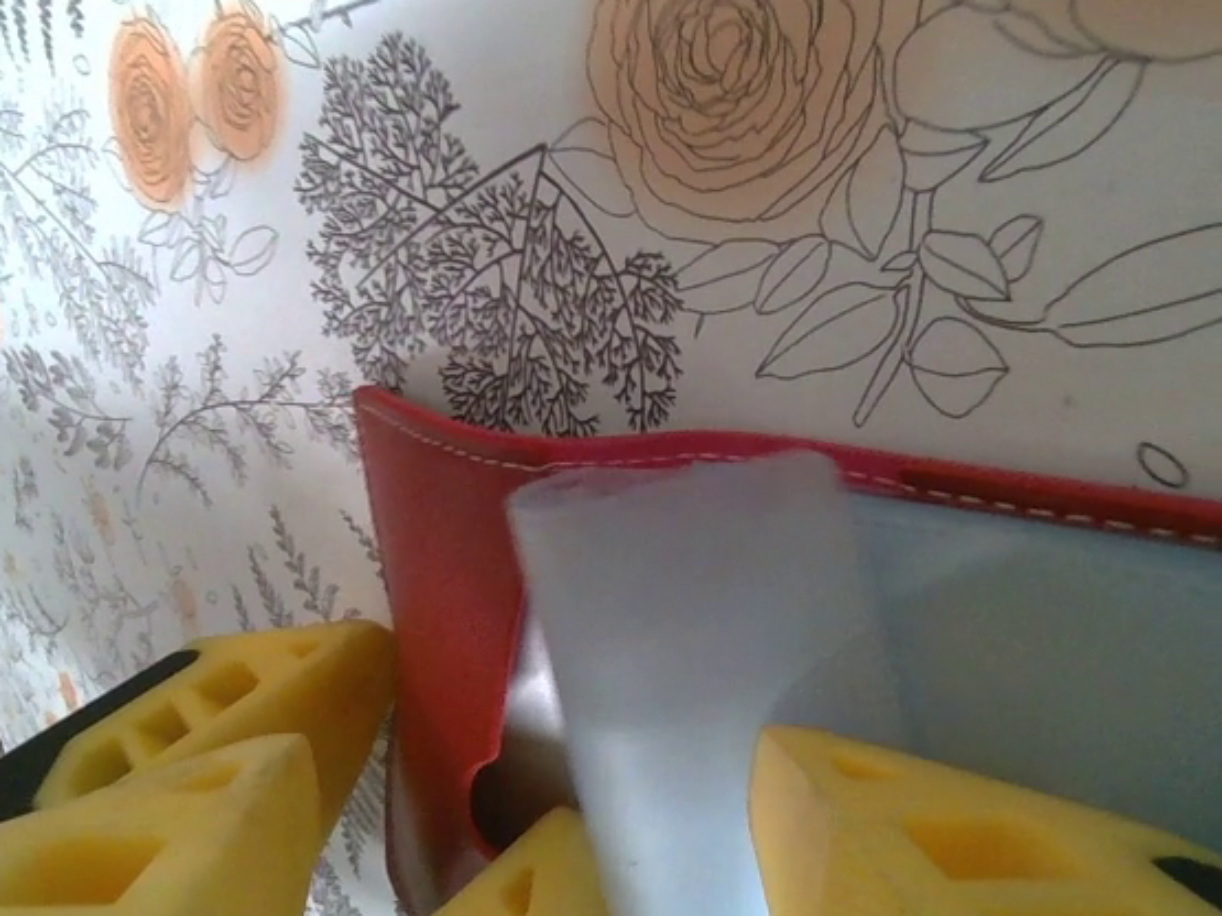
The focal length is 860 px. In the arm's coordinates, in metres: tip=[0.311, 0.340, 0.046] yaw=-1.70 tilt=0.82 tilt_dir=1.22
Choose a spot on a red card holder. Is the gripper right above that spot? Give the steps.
Red card holder: at (441, 476)
Spot straight below the gripper: (585, 737)
Gap right in the image ≈ -0.037 m
Gap up in the image ≈ 0.021 m
Image right, in the arm's axes = (cos(yaw), sin(yaw)) = (cos(-1.70), sin(-1.70)) = (-0.129, -0.992)
Image up, in the arm's axes = (-sin(yaw), cos(yaw)) = (0.992, -0.129)
Move = gap right × image right + gap up × image up = -0.037 × (-0.129, -0.992) + 0.021 × (0.992, -0.129) = (0.026, 0.034) m
Target = tip + move = (0.311, 0.340) + (0.026, 0.034) = (0.337, 0.374) m
Distance to move = √(0.026² + 0.034²) = 0.043 m
Lined up (within 0.02 m)? 0.043 ≥ 0.02, so no
